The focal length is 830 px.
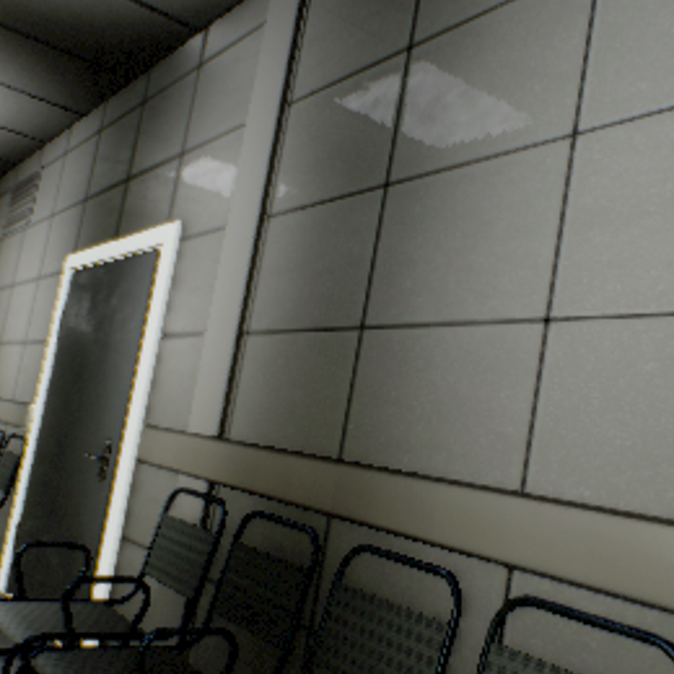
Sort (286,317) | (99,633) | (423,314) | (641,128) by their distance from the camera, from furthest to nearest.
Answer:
1. (286,317)
2. (99,633)
3. (423,314)
4. (641,128)

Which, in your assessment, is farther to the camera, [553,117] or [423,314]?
[423,314]

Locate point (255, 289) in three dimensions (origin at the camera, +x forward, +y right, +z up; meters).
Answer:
(3.43, -0.31, 0.19)

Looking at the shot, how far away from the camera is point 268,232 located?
345cm

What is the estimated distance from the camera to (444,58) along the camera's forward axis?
2667 millimetres

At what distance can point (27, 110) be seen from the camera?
6435 millimetres

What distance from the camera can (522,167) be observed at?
2.24 metres

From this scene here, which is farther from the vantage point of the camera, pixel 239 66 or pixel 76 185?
pixel 76 185

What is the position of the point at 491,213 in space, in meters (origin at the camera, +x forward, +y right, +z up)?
(2.31, 0.44, 0.34)

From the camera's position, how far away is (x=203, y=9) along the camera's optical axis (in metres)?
4.36

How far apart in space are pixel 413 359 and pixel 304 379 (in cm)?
61

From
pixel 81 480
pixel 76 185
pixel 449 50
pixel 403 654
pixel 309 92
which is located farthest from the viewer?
pixel 76 185

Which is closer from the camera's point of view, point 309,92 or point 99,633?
point 99,633

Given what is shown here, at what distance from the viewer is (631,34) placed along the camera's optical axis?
2.01 m

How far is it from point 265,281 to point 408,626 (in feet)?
5.44

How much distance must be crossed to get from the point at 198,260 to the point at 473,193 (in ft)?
6.26

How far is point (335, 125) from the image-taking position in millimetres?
3170

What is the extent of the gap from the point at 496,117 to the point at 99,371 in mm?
3028

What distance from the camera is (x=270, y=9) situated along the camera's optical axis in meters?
3.84

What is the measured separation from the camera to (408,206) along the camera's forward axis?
2.65 metres

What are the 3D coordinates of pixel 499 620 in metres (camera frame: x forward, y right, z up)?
(1.87, 0.38, -0.66)

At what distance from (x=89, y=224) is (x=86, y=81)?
3.00 ft

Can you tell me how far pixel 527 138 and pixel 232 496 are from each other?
176 cm
